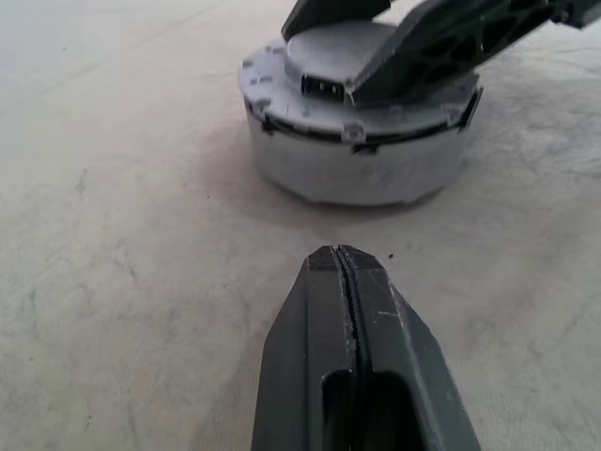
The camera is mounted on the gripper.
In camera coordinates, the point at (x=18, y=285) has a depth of 10.9 cm.
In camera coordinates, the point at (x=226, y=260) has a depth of 11.1 cm.
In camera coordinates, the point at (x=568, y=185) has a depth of 12.5 cm.
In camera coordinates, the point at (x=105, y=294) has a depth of 10.4 cm.
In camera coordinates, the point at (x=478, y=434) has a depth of 7.3 cm.
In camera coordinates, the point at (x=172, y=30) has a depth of 30.1 cm.
